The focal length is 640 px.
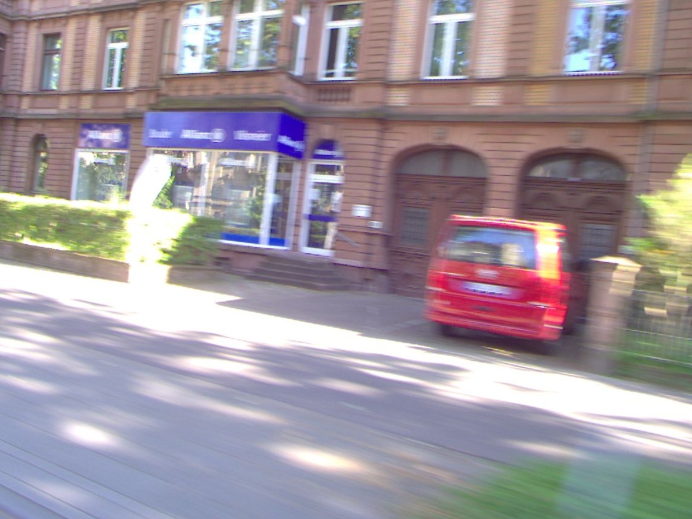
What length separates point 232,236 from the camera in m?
17.5

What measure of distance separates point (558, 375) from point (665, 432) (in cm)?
216

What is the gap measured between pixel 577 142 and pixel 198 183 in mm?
11254

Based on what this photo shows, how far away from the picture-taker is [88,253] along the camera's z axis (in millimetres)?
13717

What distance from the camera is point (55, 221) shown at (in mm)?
13922

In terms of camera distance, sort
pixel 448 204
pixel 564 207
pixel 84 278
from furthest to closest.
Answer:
pixel 448 204, pixel 564 207, pixel 84 278

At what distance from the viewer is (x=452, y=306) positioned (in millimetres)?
9939

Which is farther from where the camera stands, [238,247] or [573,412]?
[238,247]

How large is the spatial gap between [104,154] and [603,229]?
17.2 meters

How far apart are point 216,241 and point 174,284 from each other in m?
2.14

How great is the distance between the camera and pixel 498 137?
52.0 ft

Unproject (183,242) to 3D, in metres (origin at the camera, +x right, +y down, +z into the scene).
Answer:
(-3.66, -0.37, 14.10)

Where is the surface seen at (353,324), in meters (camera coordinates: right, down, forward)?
(0.11, 1.07, 11.00)

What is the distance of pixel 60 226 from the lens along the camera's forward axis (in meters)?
14.0

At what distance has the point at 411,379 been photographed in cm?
705

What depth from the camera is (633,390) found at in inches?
315

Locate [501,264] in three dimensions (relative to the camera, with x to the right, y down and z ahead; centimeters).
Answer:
(227, 8, 960)

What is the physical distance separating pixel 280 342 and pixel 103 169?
57.1 feet

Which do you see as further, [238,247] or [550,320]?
[238,247]

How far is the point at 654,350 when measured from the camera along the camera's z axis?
29.0 feet

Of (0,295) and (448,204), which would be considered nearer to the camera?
(0,295)

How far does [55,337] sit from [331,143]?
11945 millimetres

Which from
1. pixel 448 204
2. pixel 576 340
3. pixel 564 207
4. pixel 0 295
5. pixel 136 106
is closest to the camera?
pixel 0 295
